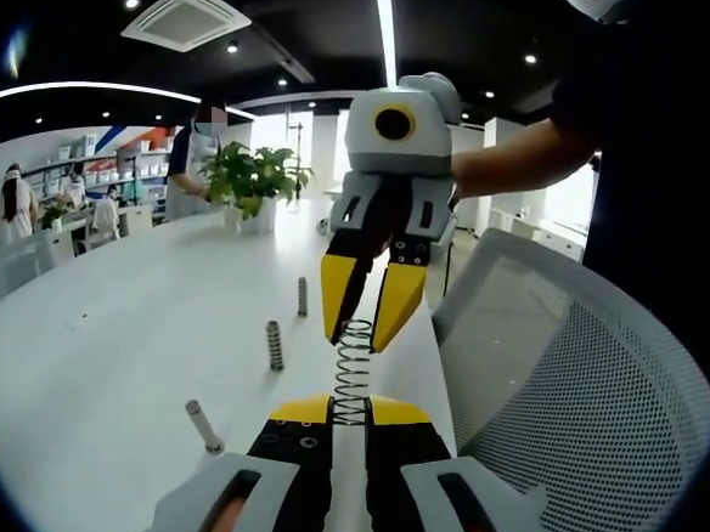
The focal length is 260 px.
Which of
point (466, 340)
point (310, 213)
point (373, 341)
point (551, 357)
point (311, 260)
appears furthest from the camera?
point (310, 213)

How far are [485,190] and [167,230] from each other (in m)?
1.187

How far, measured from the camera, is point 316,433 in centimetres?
7.3

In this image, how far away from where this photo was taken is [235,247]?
2.235 feet

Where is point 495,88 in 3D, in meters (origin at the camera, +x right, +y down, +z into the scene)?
(2.394, -3.096, 3.145)

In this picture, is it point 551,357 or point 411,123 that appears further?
point 551,357

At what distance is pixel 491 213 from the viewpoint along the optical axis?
4079 mm

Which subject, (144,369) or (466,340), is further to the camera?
(466,340)

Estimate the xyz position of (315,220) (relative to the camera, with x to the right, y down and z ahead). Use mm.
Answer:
(-180, -209, 1156)

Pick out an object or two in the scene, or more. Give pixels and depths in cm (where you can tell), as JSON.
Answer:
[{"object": "potted plant", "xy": [257, 176], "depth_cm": 77.3}, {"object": "spring", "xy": [354, 369]}, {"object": "grey mesh chair", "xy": [554, 378]}]

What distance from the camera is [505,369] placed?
0.221 m

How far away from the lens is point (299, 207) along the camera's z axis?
158.9 cm

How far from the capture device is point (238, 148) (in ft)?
2.521

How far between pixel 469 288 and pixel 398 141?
26.8 centimetres

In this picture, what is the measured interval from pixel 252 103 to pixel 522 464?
6237 mm

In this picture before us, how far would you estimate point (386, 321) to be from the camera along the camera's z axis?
0.123 m

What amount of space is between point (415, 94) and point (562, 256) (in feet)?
0.748

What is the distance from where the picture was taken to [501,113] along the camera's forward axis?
3954mm
